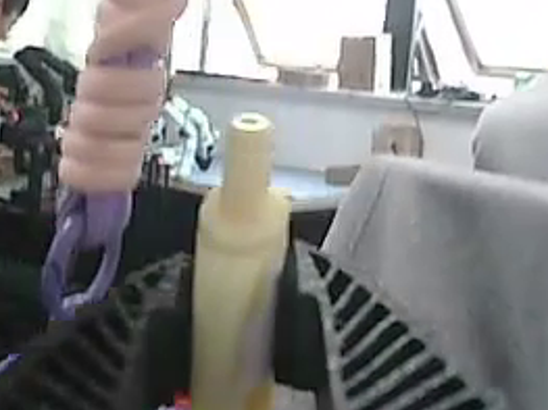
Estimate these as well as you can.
the cream pen near x=236, y=194/the surface at x=521, y=113 farther from lens	The surface at x=521, y=113.
the surface at x=205, y=388 camera range	13.2 centimeters.
the surface at x=232, y=294 vs the surface at x=353, y=225 nearer	The surface at x=232, y=294.
depth to the surface at x=390, y=186	72.1 centimeters.
